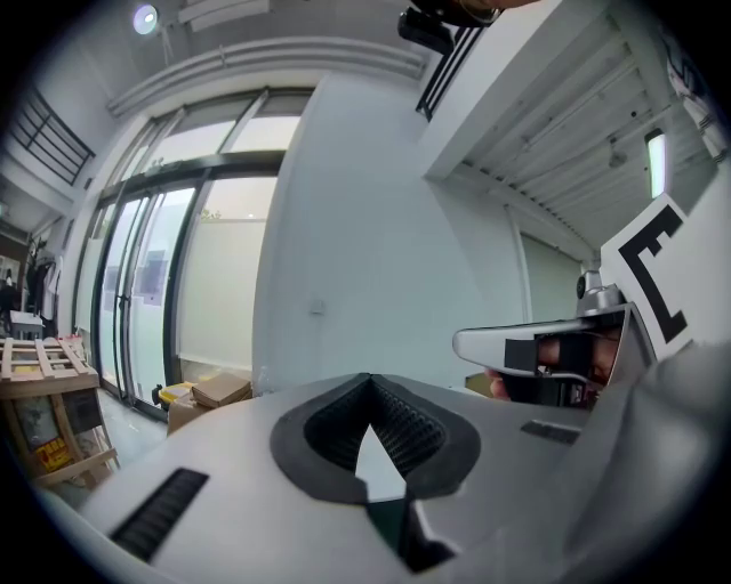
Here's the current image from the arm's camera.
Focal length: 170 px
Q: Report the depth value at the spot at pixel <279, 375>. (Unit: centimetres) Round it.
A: 87
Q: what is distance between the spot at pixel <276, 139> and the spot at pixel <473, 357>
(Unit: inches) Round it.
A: 96
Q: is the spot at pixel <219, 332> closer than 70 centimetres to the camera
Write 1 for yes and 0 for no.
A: 0
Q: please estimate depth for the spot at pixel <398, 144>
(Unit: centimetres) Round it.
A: 132
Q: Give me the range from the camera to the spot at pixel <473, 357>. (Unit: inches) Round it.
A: 5
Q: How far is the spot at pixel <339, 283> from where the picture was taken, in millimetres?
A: 1022
